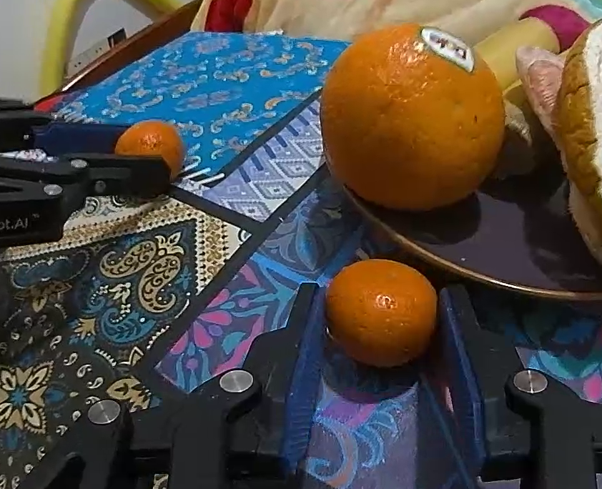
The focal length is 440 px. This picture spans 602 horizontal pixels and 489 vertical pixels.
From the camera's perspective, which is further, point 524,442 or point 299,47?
point 299,47

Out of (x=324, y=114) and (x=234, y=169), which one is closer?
(x=324, y=114)

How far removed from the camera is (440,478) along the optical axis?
0.108 meters

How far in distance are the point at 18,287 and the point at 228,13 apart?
59.9cm

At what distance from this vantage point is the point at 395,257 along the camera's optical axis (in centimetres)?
16.7

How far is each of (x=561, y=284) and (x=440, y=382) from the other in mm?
49

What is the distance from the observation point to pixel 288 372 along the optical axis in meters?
0.084

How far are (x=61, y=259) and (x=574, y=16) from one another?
45.5cm

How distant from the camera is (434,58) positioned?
0.123 metres

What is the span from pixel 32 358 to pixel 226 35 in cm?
30.5

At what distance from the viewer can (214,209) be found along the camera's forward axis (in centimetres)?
20.0

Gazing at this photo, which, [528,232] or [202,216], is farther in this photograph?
[202,216]

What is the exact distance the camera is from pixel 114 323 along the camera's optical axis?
0.164 metres

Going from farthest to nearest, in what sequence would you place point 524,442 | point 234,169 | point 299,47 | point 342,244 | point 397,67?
point 299,47, point 234,169, point 342,244, point 397,67, point 524,442

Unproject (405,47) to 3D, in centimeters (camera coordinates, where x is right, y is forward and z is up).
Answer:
(3.1, 12.5, 6.1)

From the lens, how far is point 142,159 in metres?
0.186

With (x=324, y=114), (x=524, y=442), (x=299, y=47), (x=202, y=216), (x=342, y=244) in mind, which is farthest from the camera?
(x=299, y=47)

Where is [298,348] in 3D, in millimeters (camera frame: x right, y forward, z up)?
(-1, 92, -22)

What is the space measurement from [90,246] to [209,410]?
151 mm

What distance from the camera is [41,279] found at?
185 mm

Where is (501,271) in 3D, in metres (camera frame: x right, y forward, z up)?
(0.064, 0.133, -0.010)

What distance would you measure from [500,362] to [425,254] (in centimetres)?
5.9

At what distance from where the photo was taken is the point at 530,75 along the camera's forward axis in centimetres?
14.6
